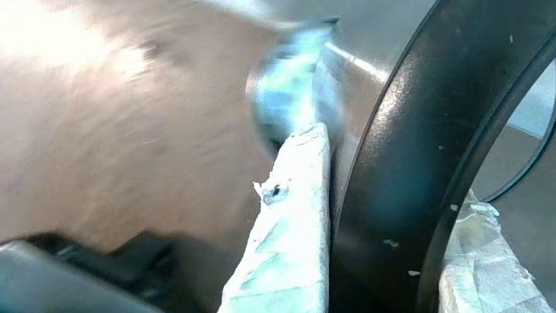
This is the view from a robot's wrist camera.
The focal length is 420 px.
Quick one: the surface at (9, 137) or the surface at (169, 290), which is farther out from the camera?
That's the surface at (9, 137).
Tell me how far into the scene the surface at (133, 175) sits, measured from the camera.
About 33.7 inches.
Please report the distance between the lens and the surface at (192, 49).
Roughly 32.5 inches from the viewpoint.
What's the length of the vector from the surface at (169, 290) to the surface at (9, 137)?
Close to 19.9 inches.
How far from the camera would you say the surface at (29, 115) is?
Around 35.1 inches.
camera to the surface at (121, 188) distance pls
Roughly 33.9 inches.
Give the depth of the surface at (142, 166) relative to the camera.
It's 33.5 inches away.
